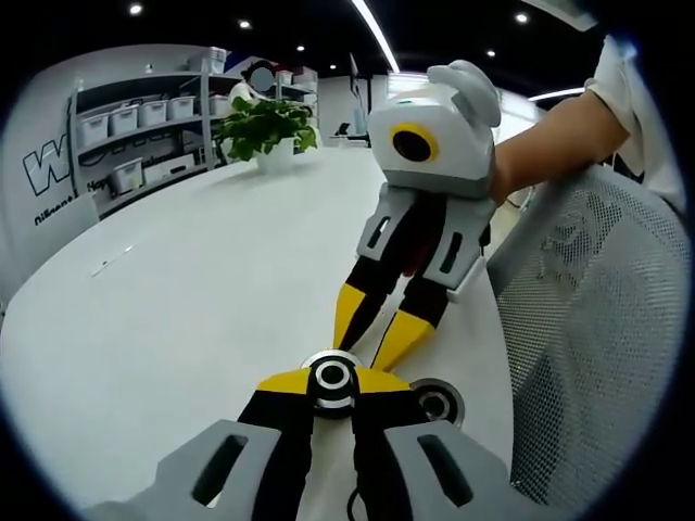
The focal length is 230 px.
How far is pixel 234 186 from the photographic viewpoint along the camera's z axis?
639mm

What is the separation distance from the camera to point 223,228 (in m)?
0.352

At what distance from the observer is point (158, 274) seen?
23.6 cm

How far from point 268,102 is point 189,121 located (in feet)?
5.820

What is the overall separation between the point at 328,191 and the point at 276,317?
0.393m

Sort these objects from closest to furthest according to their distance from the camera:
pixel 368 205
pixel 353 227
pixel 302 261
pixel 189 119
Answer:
pixel 302 261, pixel 353 227, pixel 368 205, pixel 189 119

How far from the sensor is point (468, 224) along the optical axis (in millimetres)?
124

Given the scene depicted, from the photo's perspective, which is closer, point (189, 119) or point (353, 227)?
point (353, 227)

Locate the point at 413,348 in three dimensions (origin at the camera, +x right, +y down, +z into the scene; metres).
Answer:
(0.040, 0.049, 0.123)

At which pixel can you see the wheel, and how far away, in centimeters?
[331, 380], 11.7 centimeters

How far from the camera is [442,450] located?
46mm

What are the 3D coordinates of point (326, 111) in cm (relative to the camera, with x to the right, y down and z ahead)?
(-44.6, -375.6, 473.3)

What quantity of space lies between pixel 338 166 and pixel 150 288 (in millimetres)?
772

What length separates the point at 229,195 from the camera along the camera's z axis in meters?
0.534

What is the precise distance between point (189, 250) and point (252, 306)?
0.186 meters

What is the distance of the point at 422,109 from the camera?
0.303ft

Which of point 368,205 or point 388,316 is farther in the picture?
point 368,205

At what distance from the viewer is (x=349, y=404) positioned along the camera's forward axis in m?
0.106
